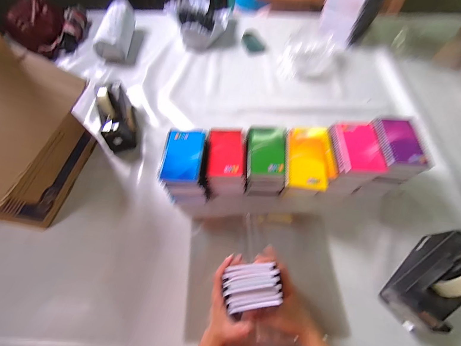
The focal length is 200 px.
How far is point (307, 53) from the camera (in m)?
0.705
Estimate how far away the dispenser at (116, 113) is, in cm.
58.5
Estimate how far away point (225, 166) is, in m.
0.467
